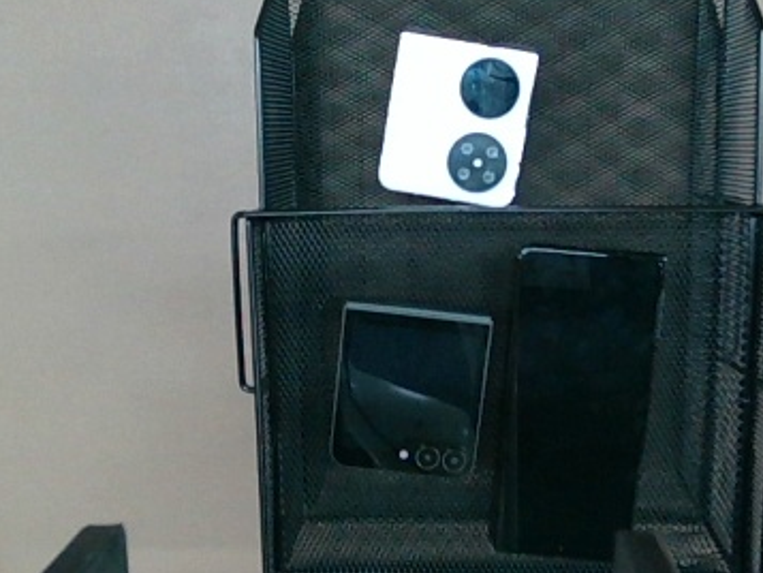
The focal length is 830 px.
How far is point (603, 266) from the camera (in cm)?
40.0
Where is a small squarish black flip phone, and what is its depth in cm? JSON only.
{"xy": [415, 388], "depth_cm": 40.1}
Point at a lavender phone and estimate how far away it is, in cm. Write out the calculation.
Position in the image: (462, 118)
Edges: (387, 109), (526, 132)
Size in the image = √((526 - 387)² + (132 - 109)²) = 141 px
Real size ≈ 7.5 cm
Depth = focal length × real size / size in the image = 830 × 7.5 / 141 = 44.1 cm
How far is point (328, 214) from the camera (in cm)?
37.3
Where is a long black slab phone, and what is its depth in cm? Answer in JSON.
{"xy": [580, 403], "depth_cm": 41.3}
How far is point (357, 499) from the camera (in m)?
0.508
